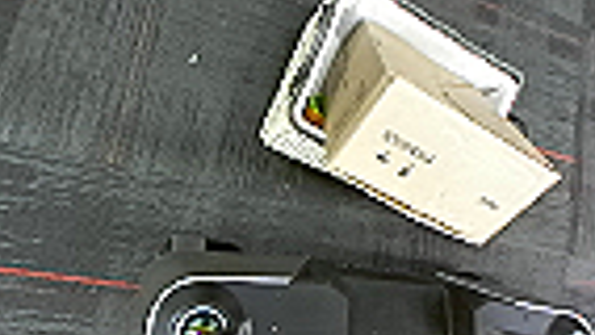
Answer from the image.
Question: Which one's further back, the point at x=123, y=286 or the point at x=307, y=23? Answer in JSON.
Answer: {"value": "point at x=307, y=23"}

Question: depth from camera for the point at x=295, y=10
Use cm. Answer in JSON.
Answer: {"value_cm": 78.1}

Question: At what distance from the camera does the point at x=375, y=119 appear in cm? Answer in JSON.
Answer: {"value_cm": 45.5}

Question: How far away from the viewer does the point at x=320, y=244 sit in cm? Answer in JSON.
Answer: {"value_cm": 73.7}

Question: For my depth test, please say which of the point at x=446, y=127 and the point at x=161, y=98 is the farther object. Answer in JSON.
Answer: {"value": "point at x=161, y=98"}

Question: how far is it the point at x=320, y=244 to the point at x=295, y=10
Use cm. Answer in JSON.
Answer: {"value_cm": 47.9}

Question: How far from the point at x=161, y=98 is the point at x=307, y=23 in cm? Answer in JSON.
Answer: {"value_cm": 33.7}

